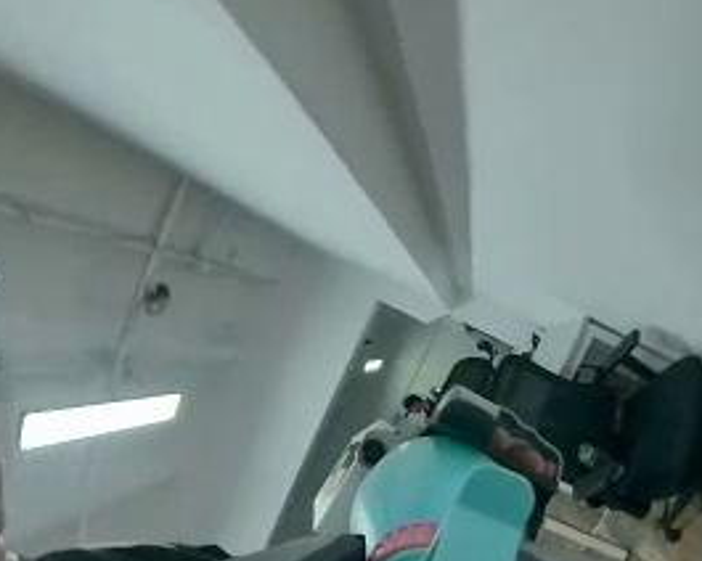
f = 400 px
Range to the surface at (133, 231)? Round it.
Approx. 222 cm
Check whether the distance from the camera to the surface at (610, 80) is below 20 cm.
No
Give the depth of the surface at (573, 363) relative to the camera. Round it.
Approx. 151 cm
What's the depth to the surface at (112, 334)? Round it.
Approx. 247 cm
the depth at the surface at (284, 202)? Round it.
Approx. 154 cm
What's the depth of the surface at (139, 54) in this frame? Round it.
Approx. 57 cm
